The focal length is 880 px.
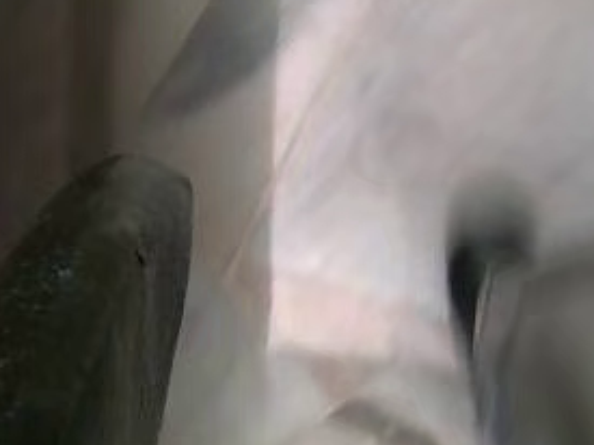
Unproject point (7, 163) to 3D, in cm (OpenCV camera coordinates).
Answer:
(-11.3, -2.4, 35.3)

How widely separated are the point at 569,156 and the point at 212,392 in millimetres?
324

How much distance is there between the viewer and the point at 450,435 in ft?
2.209

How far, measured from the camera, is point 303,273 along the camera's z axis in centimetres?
67.3

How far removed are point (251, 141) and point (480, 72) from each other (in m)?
0.179

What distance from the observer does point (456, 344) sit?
66.4 centimetres

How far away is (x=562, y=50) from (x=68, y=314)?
0.601m

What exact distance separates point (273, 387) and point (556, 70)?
32.0cm

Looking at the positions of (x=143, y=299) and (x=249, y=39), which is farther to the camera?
(x=249, y=39)

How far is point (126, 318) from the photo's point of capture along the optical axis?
2.94 inches

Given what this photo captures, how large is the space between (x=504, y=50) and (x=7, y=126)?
0.391 metres

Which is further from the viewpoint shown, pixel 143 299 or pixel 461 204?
pixel 461 204

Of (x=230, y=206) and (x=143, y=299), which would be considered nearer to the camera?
(x=143, y=299)

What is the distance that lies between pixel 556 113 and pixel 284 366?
279 mm

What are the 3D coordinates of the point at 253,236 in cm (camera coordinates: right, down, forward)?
(-3.1, 0.9, 67.6)

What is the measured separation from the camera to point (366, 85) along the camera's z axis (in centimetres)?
64.5

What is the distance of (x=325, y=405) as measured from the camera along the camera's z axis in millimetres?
685

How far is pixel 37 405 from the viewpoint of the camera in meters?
0.063

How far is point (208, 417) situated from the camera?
2.302 feet

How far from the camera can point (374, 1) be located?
2.089ft

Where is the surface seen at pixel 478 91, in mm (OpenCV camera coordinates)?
(134, -96, 632)
